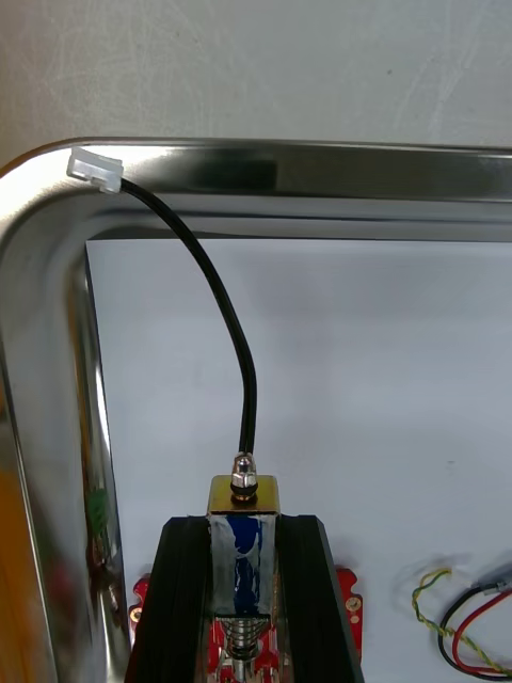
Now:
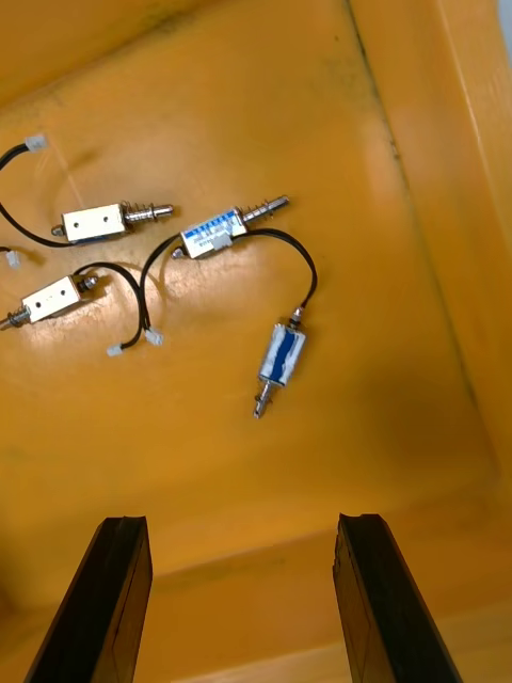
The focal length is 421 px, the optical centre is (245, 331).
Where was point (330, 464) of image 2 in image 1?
out of view
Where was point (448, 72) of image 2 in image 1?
out of view
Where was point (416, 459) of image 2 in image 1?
out of view
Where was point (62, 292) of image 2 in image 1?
out of view
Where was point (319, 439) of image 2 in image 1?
out of view
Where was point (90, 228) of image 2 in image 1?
out of view
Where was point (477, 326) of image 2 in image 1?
out of view
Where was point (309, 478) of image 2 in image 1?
out of view
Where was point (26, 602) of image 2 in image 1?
out of view
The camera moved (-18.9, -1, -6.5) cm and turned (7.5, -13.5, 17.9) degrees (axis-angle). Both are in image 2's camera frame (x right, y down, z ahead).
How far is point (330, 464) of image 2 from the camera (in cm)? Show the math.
In image 1: out of view, so can't triangulate
Depth by eye: about 22.3 cm
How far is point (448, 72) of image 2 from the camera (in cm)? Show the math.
In image 1: out of view, so can't triangulate
Depth by eye: about 13.2 cm
